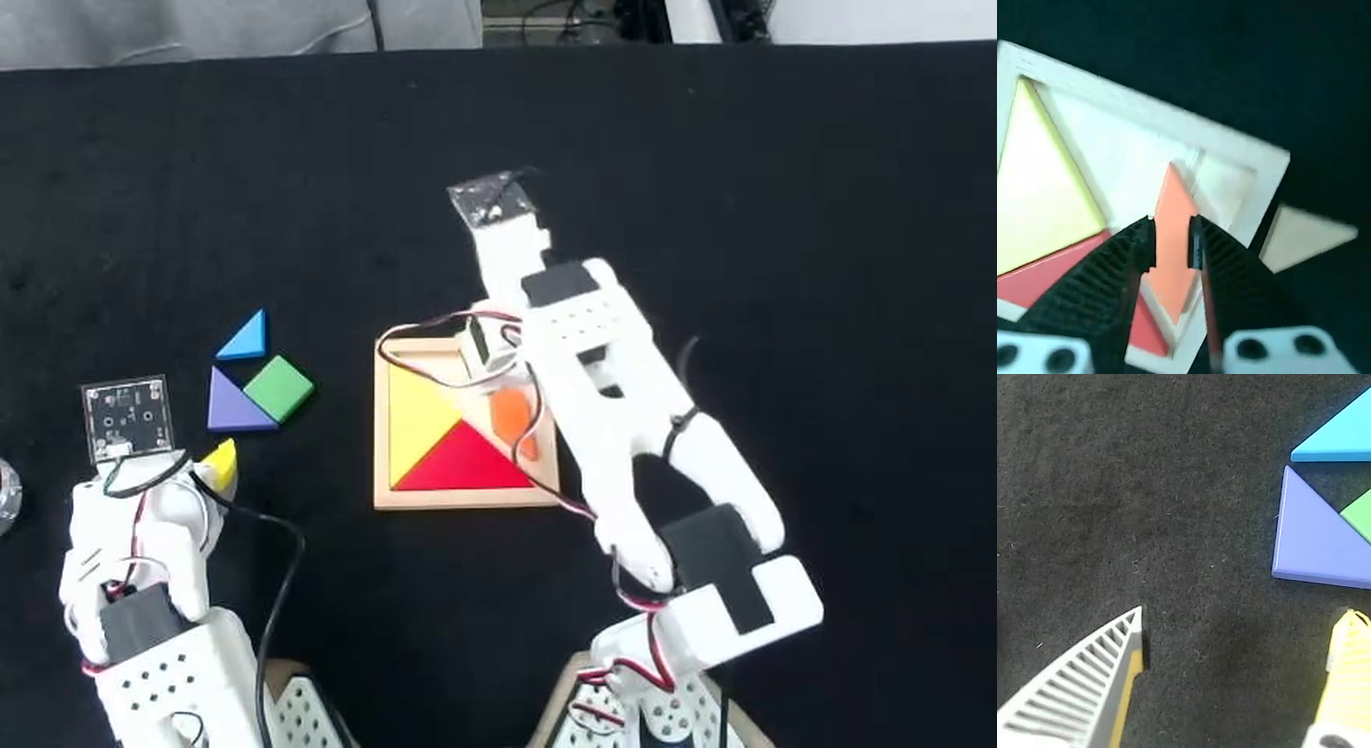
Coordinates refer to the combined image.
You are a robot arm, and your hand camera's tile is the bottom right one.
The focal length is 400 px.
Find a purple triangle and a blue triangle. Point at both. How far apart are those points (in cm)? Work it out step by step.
Purple triangle: pixel (1321, 549), depth ≈ 14.6 cm
Blue triangle: pixel (1343, 430), depth ≈ 16.3 cm
Offset across the image ≈ 5.0 cm
Depth offset = 16.3 − 14.6 = 1.7 cm
Distance = √(offset across the image² + depth offset²) = √(5.0² + 1.7²) = 5.3 cm
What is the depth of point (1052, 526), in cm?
18.7
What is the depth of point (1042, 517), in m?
0.190
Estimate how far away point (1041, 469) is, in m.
0.200
